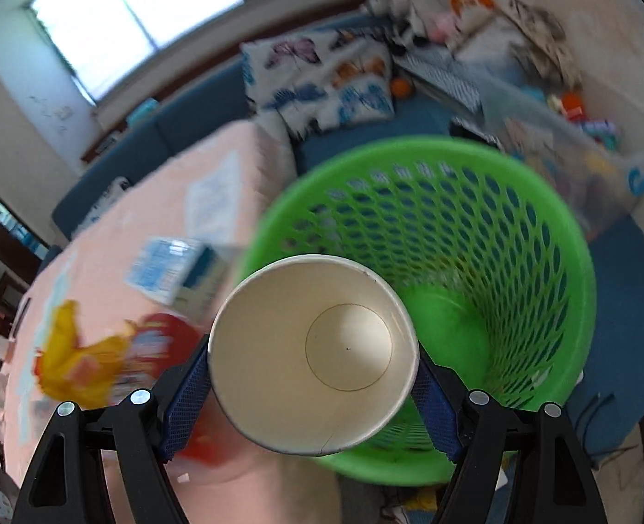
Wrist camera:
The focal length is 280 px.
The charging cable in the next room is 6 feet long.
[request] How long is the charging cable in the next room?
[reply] 6 feet
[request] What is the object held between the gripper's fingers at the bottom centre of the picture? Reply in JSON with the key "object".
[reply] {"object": "cup"}
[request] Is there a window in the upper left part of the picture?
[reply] Yes, there is.
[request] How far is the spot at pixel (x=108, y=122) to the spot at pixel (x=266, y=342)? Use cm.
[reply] 232.6
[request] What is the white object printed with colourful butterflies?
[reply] A cushion
